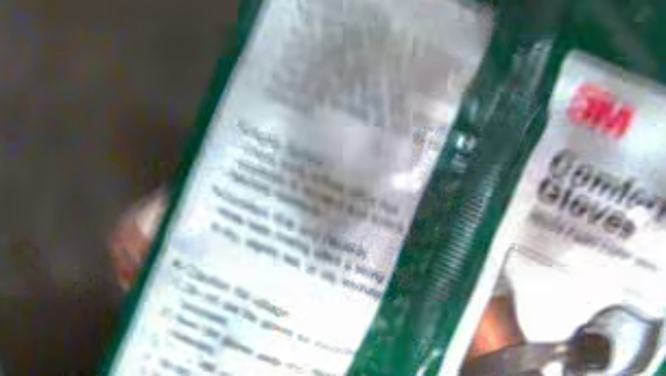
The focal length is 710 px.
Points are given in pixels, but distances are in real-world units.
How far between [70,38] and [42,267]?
7.1 cm

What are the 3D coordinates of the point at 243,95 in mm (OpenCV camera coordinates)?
(-20, -21, 157)

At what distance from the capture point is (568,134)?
0.532ft

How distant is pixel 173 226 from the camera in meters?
0.162

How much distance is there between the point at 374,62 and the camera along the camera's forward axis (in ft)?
0.510

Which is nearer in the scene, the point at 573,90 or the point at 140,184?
the point at 573,90

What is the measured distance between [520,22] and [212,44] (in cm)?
10.3

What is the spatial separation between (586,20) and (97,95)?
0.473 ft

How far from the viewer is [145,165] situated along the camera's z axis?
0.221 meters

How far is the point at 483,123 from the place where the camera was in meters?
0.159

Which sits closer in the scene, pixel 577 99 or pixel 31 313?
pixel 577 99

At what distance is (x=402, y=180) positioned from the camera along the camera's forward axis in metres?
0.158

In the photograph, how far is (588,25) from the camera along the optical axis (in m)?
0.163

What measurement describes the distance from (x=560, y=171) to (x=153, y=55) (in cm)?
12.8

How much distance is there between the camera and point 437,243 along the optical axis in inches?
6.36

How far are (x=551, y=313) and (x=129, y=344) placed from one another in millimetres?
98

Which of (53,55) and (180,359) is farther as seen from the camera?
(53,55)

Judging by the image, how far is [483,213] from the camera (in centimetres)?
16.2

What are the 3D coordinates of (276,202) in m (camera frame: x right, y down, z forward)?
(-0.013, 0.003, 0.158)

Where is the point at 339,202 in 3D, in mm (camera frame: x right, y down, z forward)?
(1, 3, 158)

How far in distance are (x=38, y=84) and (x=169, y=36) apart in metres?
0.042
